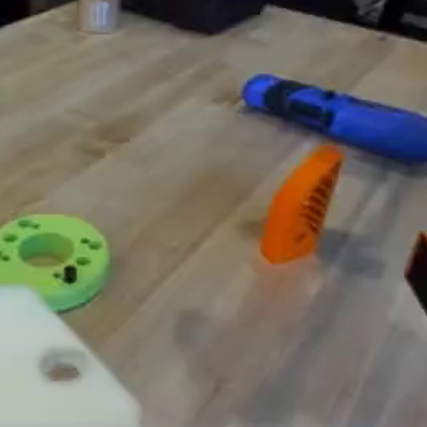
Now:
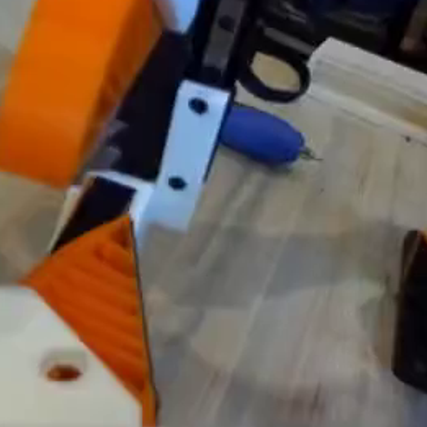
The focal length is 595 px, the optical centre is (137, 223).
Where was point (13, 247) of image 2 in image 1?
[144, 261]
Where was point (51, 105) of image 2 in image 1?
moved
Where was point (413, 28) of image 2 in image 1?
out of view
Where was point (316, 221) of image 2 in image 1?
out of view
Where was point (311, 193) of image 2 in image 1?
out of view
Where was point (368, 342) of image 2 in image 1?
out of view
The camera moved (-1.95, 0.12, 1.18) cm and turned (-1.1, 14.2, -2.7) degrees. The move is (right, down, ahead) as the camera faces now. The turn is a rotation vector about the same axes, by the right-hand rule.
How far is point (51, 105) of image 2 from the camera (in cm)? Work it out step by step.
In image 1: it moved, so can't triangulate
Depth by eye ≈ 12.3 cm
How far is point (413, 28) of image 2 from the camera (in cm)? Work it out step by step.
In image 1: out of view, so can't triangulate
Depth by eye ≈ 161.5 cm
